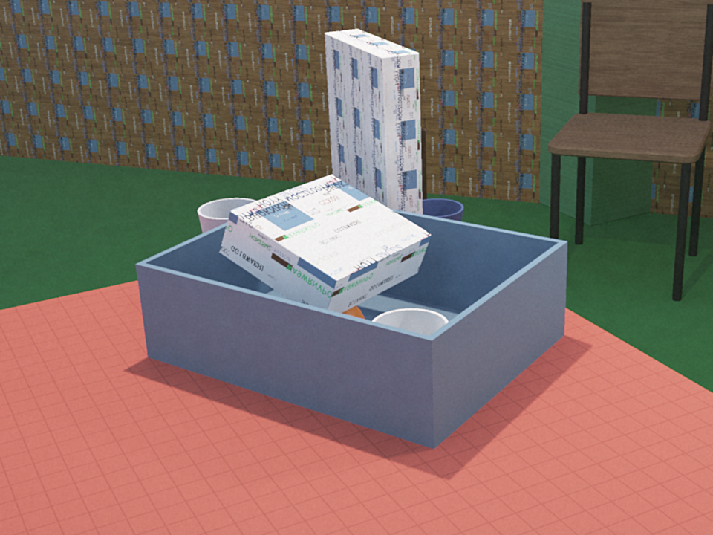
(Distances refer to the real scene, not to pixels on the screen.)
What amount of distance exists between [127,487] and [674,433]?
0.541 meters

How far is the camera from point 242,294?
117.3cm

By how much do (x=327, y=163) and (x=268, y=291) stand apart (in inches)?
120.38

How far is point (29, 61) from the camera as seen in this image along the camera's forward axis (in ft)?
16.041

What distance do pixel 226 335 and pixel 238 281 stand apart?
20.6cm

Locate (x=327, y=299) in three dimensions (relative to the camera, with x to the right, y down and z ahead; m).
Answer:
(-0.032, 0.035, 1.182)

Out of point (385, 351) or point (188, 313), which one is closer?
point (385, 351)

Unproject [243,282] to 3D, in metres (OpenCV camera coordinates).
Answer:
(-0.146, 0.020, 1.417)

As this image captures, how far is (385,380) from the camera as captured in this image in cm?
109.4

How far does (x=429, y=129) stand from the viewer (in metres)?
4.254

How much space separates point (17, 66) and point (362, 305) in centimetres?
395.5

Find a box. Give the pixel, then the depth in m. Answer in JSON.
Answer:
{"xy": [324, 244], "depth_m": 1.224}

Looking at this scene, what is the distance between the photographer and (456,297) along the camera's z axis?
1377 mm

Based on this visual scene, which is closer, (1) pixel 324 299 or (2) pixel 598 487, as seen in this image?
(2) pixel 598 487

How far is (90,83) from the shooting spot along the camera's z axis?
4.802 meters

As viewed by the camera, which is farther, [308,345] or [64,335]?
[64,335]

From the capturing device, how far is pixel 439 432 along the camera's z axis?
1.089 m

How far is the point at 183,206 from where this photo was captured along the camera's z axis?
4335 millimetres
